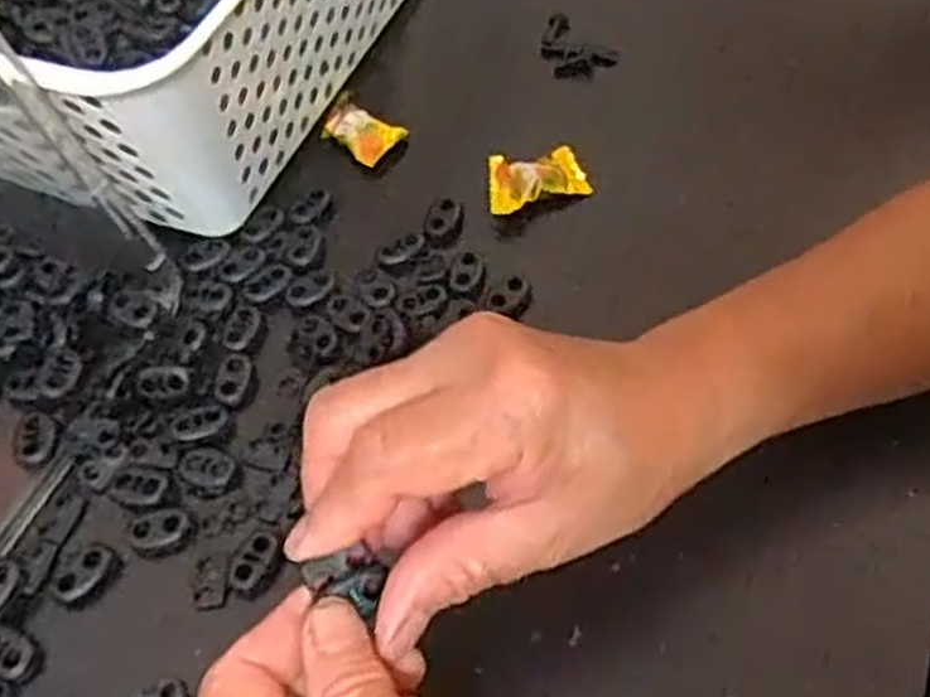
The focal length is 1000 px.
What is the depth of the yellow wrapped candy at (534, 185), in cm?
44.3
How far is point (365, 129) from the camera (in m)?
0.46
